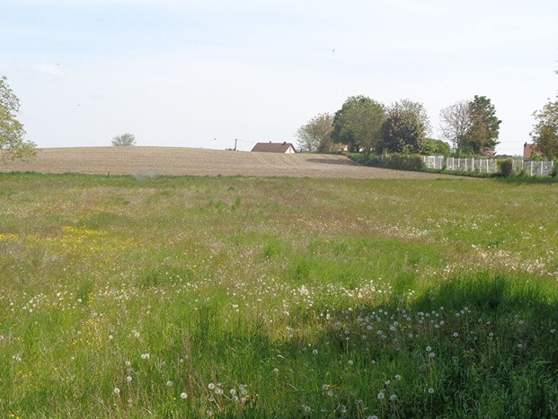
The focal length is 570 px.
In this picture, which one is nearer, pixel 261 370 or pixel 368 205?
pixel 261 370

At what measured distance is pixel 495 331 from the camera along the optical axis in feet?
20.6

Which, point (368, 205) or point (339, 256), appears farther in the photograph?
point (368, 205)

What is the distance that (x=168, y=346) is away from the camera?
6.44m

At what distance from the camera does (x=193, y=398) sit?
4.90 m

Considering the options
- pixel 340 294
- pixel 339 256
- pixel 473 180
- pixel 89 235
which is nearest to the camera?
pixel 340 294

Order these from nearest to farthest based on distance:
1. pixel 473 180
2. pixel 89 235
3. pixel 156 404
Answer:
1. pixel 156 404
2. pixel 89 235
3. pixel 473 180

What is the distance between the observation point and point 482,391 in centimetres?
474

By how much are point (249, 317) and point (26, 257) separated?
21.9ft

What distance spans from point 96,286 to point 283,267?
3.39m

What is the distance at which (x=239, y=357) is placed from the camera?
5.93 m

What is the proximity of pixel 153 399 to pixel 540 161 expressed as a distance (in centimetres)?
6927

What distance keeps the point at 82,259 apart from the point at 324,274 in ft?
17.3

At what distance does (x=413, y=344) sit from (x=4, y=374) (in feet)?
13.7

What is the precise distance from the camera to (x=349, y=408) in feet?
14.5

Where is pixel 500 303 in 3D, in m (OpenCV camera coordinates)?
(3.04, 1.30, 7.69)

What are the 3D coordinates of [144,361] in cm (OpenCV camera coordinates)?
(-139, 157, 597)

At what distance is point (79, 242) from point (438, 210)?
1504 centimetres

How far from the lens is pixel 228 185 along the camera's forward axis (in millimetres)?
40975

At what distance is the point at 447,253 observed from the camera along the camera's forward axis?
12.9 meters

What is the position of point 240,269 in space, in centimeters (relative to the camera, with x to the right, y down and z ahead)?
(-72, 113, 1080)

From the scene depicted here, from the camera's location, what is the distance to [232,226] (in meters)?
17.6

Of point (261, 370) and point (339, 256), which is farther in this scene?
point (339, 256)
